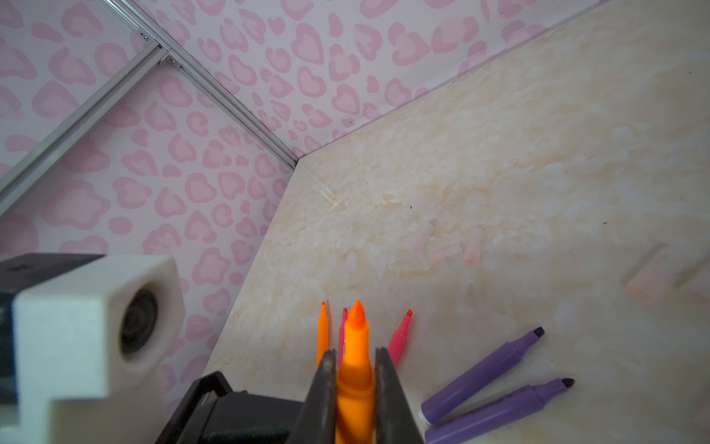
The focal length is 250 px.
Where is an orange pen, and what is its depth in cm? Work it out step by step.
Pixel: (356, 373)
Edges: (338, 372), (374, 372)
Apparent size = 374 - 338 = 36 px
Real size: about 1.2 cm
Distance = focal length * real size / apparent size = 250 * 1.2 / 36 = 8.3 cm
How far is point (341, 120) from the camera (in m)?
0.644
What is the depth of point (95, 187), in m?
0.490
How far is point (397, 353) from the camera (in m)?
0.262
